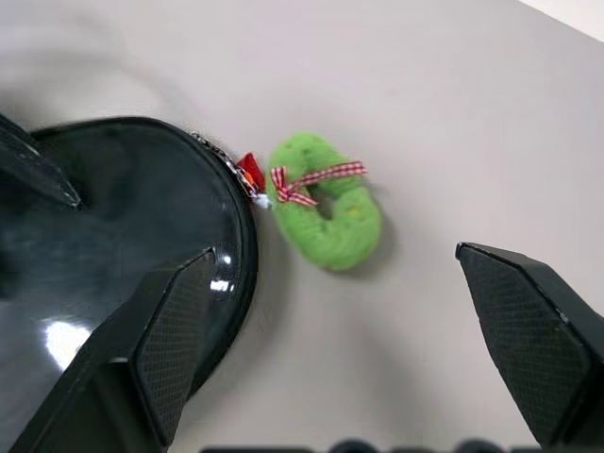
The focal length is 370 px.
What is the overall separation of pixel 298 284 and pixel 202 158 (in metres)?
0.085

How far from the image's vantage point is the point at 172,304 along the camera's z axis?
0.074m

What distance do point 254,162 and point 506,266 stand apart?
0.522ft

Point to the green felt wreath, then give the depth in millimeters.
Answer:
[325, 212], 199 millimeters

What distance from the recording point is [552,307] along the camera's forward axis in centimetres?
6.6

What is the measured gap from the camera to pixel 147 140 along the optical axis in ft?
0.681

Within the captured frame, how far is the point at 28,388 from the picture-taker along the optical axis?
14.9 cm

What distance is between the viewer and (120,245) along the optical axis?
6.82 inches

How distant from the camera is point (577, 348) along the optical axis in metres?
0.060

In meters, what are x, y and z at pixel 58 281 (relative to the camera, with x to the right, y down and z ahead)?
(-0.107, 0.025, 0.166)

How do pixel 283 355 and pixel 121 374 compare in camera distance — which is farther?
pixel 283 355

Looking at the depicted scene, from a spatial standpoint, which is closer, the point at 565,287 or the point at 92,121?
the point at 565,287

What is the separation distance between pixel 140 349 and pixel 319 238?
12.8 centimetres

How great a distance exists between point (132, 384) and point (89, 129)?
18.1cm

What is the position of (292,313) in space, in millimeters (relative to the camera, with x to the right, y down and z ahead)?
(-2, 44, 185)

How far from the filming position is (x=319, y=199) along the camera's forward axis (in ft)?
0.664

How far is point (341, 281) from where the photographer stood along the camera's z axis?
0.638ft
